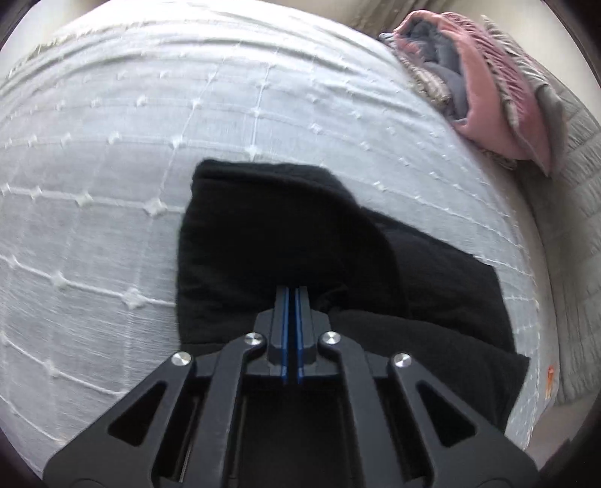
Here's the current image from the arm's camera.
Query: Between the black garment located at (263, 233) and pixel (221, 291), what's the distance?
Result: 39 millimeters
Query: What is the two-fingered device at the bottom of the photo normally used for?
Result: Grasping and holding objects
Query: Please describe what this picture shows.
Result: A dark gripper is positioned over a piece of black fabric lying on a pale, patterned bedspread, with a pile of pink and grey textiles in the upper right corner.
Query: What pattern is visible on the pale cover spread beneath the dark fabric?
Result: A grid of lines with small diamond-like shapes
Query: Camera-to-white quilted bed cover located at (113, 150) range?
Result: 148 millimeters
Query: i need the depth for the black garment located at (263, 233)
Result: 123 millimeters
